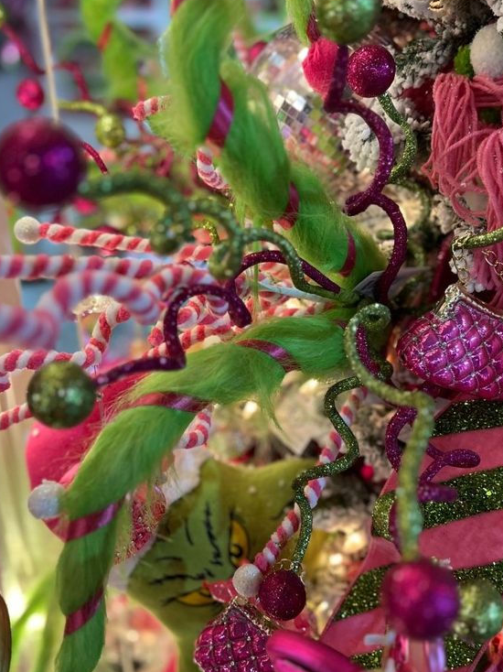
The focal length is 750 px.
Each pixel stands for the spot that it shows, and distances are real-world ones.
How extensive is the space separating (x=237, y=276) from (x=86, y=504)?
0.19 m

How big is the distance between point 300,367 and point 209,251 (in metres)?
0.12

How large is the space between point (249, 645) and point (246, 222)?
0.33 m

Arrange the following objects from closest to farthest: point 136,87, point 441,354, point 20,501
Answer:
point 441,354 → point 20,501 → point 136,87

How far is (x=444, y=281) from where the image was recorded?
63 centimetres

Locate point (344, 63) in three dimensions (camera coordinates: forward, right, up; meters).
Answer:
(0.43, 0.05, 0.15)

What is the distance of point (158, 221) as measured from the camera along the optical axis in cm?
39

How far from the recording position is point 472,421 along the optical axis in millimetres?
577

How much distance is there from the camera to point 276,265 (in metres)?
0.63

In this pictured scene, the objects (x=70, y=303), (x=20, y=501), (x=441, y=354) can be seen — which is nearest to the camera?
(x=70, y=303)

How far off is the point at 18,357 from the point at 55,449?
0.12m

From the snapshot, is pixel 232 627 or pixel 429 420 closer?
pixel 429 420

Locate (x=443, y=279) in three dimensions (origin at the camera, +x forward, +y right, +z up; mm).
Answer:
(629, 158, 46)

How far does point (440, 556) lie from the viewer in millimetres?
548

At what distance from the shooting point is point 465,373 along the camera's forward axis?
0.51m

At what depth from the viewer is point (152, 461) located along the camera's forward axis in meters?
0.45

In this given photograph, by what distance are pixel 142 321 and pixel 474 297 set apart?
0.25 m

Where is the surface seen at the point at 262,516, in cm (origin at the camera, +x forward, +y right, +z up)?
(69, 1, -17)

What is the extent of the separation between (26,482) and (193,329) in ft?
1.08

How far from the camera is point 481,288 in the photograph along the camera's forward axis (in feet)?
1.78

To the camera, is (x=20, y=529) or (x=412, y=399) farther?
(x=20, y=529)

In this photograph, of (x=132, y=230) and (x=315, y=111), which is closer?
(x=315, y=111)

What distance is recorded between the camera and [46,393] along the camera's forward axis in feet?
1.22
